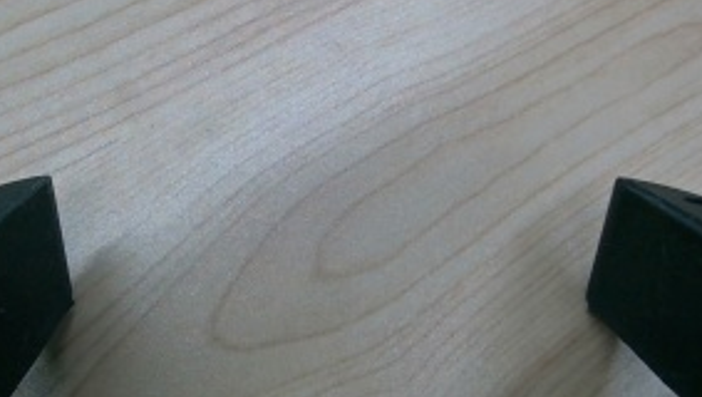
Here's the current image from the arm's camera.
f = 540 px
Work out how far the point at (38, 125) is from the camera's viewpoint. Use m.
0.101
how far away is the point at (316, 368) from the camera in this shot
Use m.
0.089
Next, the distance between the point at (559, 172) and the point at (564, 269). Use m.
0.020
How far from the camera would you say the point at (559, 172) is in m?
0.110
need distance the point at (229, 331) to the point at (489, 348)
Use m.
0.045
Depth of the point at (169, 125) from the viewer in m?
0.104
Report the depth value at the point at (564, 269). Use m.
0.102
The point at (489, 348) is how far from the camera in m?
0.094
